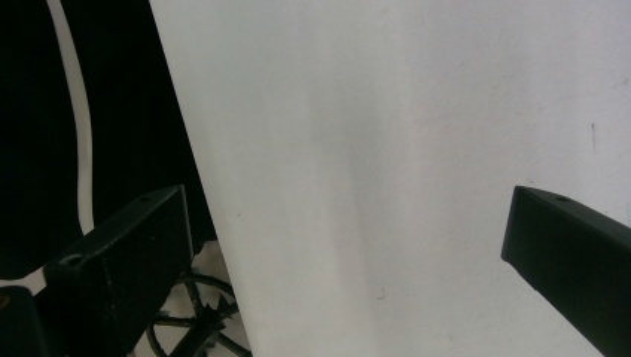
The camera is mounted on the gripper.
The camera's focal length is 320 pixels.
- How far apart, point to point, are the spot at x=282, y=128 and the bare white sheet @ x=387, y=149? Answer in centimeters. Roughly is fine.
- Approximately 7 cm.
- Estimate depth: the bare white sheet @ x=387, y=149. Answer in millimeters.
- Close to 196 mm.
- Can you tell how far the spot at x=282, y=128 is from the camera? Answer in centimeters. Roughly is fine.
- Roughly 20 cm from the viewpoint.
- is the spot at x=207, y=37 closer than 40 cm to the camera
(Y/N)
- Y
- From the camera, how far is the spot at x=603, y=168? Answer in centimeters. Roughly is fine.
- The depth is 18 cm.
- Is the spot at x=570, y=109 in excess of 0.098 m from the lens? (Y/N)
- Y
